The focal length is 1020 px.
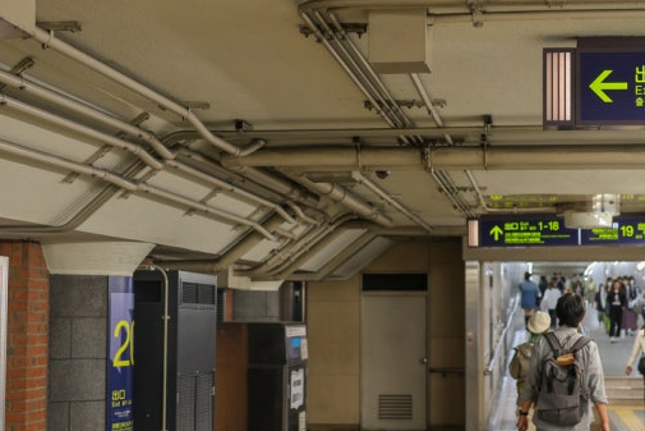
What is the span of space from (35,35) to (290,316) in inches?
399

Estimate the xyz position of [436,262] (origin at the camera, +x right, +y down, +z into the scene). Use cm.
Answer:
(170, 71, 1511)

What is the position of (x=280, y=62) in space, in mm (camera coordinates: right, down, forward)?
(-213, -791, 5324)

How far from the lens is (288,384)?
1075 cm

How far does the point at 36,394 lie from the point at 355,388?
8.14m

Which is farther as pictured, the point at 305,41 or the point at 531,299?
the point at 531,299

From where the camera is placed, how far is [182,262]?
10811mm

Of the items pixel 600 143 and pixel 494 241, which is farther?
pixel 494 241

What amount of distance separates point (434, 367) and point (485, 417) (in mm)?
1040

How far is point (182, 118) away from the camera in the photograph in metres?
6.30

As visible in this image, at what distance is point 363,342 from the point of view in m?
15.2

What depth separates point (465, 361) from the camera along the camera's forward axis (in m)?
14.0

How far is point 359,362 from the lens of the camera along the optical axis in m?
15.2

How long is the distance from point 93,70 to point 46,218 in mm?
1717

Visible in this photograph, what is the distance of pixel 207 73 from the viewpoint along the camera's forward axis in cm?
558

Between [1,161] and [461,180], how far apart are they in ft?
16.0

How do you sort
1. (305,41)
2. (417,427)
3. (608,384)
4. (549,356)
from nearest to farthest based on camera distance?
(305,41)
(549,356)
(417,427)
(608,384)

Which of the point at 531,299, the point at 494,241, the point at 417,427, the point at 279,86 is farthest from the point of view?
the point at 531,299

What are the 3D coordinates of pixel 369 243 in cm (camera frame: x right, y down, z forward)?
(66, 39, 1418)

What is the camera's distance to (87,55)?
16.4ft

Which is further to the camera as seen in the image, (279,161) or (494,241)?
(494,241)

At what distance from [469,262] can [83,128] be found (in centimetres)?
899

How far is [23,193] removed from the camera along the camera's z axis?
20.2 ft
